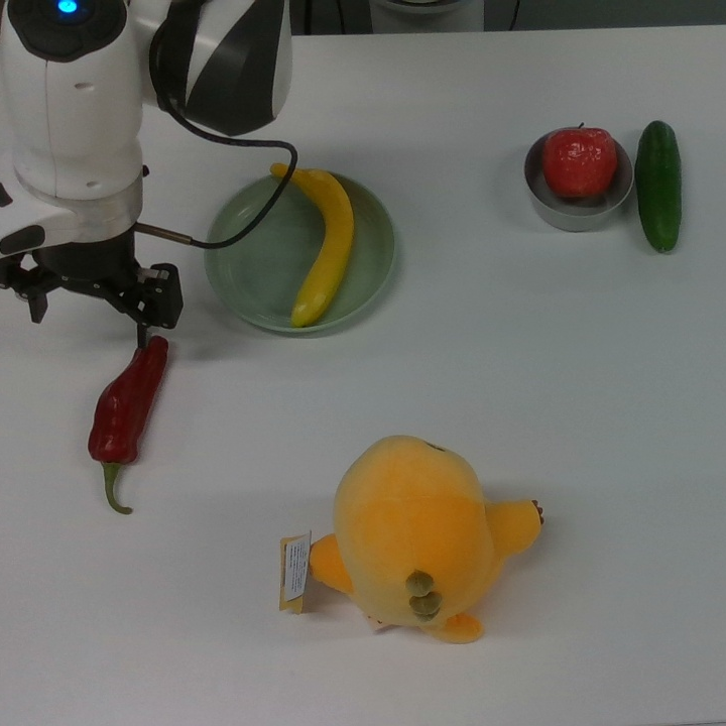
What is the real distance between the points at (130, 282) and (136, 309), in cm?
3.4
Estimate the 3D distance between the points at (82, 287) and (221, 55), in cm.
25.4
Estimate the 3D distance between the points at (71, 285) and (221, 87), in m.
0.242
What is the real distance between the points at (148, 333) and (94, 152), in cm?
24.6
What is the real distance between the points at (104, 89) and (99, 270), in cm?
18.6
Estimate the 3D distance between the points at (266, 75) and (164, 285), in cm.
21.1
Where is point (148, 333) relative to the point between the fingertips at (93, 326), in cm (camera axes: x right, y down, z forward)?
5.5, 0.7, -1.0
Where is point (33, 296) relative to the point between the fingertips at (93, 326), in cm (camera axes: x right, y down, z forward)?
-3.3, -2.4, -4.2
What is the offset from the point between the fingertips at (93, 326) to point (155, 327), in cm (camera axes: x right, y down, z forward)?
6.0, 0.1, -0.7
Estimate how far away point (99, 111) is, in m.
0.580
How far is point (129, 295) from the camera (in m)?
0.785
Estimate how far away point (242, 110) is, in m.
0.659
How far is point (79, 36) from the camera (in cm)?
55.0
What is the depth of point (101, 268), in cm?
71.2
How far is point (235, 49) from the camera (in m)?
0.638
